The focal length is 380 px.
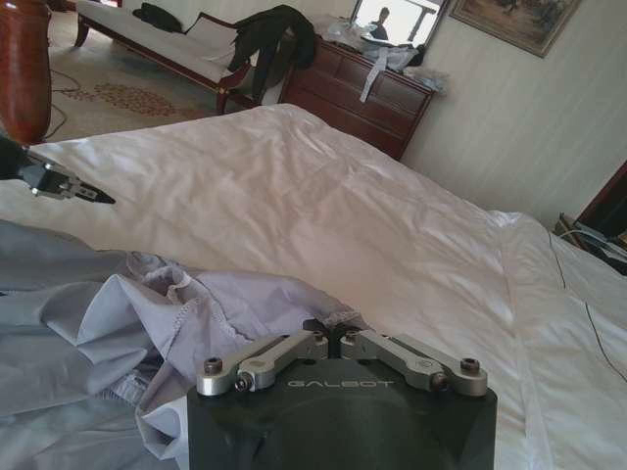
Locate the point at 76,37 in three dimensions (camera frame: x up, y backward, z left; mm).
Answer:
(1837, -3485, 2126)

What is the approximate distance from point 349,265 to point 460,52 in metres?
3.059

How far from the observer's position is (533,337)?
796mm

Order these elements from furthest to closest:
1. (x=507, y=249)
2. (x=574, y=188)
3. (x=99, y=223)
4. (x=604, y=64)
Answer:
(x=574, y=188) → (x=604, y=64) → (x=507, y=249) → (x=99, y=223)

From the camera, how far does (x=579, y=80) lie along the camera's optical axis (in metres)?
2.955

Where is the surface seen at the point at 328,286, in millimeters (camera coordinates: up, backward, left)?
(-93, -736, -38)

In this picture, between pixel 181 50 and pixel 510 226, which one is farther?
pixel 181 50

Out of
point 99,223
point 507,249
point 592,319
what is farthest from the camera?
point 507,249

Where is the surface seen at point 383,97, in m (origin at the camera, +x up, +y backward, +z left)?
(1.108, -3.015, -0.589)

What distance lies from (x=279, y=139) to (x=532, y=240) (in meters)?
0.936

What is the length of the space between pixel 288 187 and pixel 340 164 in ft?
1.383

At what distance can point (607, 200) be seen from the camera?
3.083 metres

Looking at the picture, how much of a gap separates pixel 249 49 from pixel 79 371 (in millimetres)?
2986

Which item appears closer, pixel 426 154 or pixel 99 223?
pixel 99 223

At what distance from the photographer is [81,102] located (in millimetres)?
2534

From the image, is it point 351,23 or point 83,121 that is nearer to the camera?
point 83,121

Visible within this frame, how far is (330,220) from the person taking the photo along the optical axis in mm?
948

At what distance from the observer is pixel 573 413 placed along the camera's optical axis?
0.599 metres

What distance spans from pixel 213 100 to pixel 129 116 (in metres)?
1.158

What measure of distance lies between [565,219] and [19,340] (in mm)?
2576

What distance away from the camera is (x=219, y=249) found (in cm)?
69.8

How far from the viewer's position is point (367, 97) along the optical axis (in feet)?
10.024

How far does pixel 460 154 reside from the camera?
11.275ft
